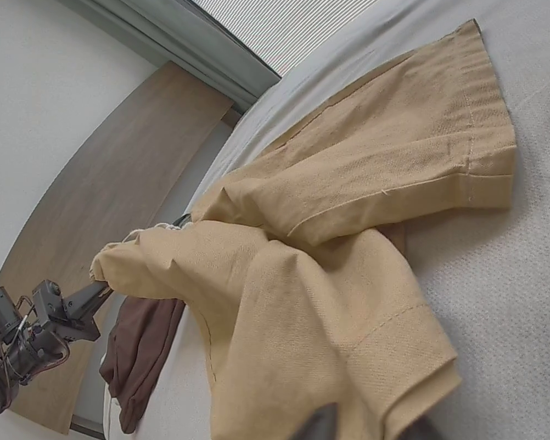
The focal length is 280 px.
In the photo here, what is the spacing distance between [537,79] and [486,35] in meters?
0.105

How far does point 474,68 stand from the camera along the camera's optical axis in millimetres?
155

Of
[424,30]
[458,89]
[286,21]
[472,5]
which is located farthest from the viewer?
[286,21]

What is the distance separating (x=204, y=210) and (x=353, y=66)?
32.7cm

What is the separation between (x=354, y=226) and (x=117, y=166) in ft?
3.864

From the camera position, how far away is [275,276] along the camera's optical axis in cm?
13.3

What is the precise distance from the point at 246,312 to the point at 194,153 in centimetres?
122.2

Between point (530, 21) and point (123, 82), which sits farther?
point (123, 82)

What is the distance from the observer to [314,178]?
15.5 centimetres

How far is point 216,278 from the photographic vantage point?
0.650 ft

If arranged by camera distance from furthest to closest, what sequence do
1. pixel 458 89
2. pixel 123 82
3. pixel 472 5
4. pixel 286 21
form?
pixel 123 82, pixel 286 21, pixel 472 5, pixel 458 89

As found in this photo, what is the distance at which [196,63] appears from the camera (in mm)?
1292

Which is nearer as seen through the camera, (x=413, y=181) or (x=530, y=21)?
(x=413, y=181)

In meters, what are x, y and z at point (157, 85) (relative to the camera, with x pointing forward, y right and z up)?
(1.277, -0.560, 0.608)

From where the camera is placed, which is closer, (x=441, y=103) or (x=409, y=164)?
(x=409, y=164)

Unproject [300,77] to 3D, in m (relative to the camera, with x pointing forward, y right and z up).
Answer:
(0.807, 0.056, 0.416)

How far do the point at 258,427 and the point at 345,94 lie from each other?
1.095 feet

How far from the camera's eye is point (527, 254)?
0.249ft

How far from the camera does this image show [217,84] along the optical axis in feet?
4.472

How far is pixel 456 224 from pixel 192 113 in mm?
1386

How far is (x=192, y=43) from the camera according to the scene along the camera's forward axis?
3.972 feet

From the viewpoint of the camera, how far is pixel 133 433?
1.310 ft

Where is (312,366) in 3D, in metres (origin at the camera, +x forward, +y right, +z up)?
(0.108, 0.013, -0.060)
